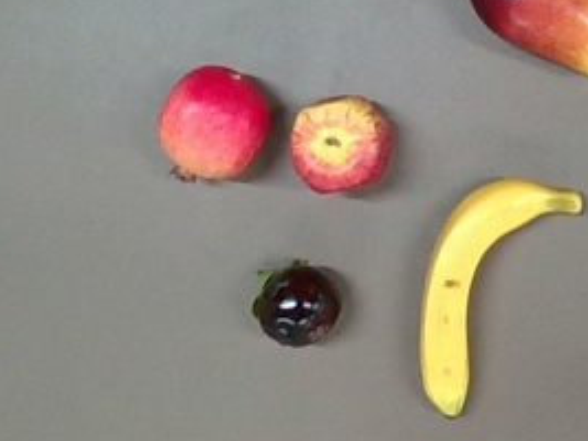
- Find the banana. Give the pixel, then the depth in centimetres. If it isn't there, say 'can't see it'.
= (463, 292), 60.0cm
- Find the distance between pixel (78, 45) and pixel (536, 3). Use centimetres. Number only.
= 35.0
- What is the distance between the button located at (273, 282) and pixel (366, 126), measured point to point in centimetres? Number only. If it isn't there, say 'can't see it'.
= can't see it
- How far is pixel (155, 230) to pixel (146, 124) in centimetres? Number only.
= 8.1
